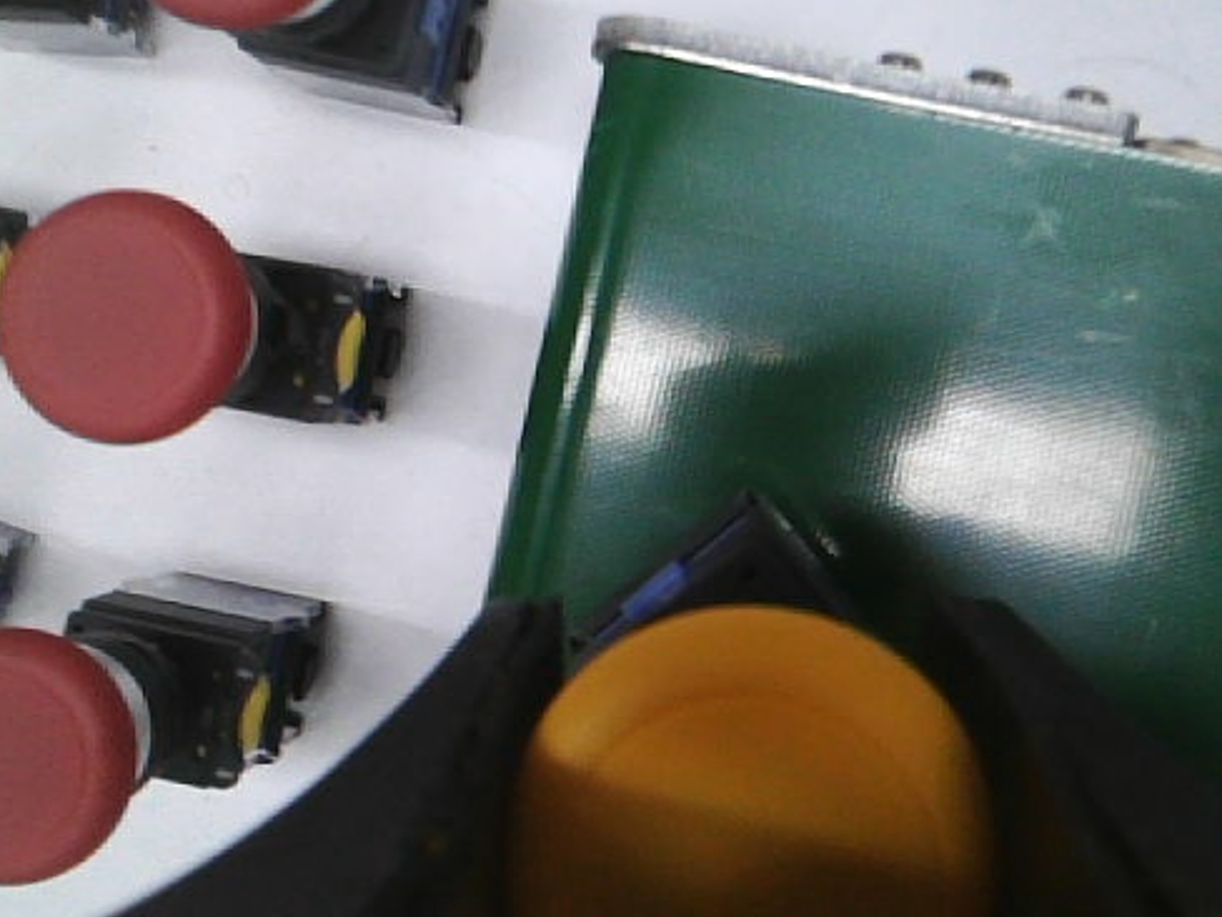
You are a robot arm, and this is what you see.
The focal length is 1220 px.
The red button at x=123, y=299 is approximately 0.037 metres in width.
